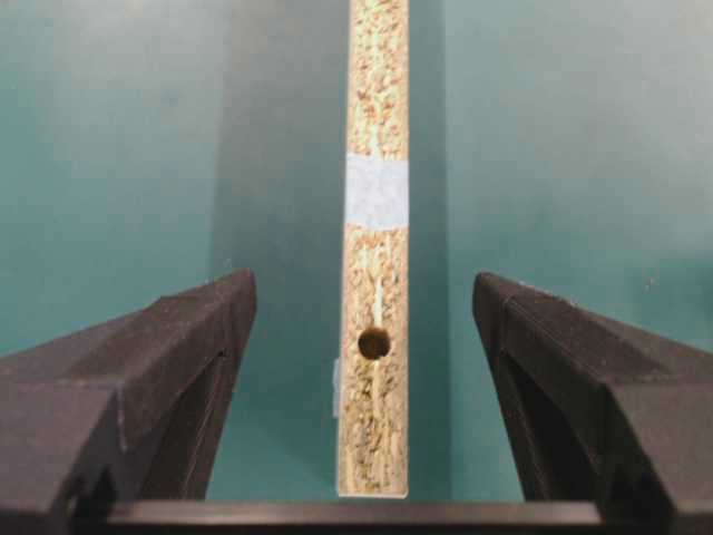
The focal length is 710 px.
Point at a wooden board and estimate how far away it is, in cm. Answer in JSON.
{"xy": [372, 450], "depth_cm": 15.8}
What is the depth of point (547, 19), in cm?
25.2
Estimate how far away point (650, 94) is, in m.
0.246
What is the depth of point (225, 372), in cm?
13.9
